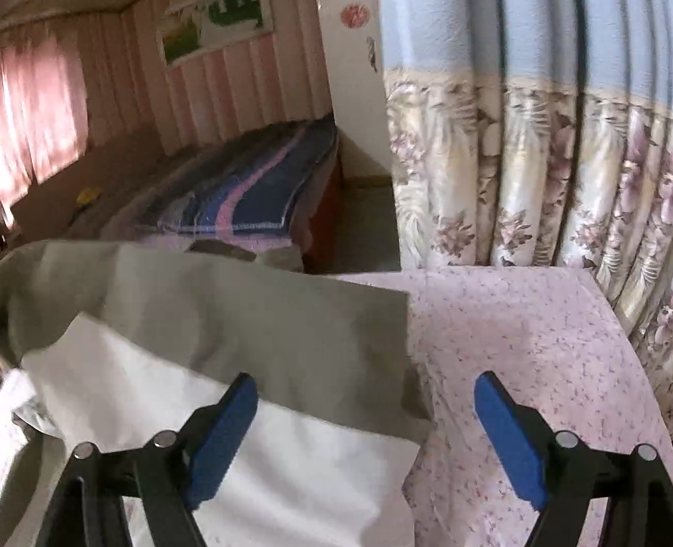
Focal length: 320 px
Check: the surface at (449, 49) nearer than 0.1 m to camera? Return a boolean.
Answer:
False
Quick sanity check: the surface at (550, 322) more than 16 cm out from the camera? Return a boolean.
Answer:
True
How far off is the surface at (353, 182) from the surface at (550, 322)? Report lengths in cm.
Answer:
~238.3 cm.
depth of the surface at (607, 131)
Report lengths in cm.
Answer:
~23.6 cm.
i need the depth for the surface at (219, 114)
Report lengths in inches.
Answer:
~113.6 in.
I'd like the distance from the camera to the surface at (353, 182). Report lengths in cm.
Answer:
~252.4 cm.
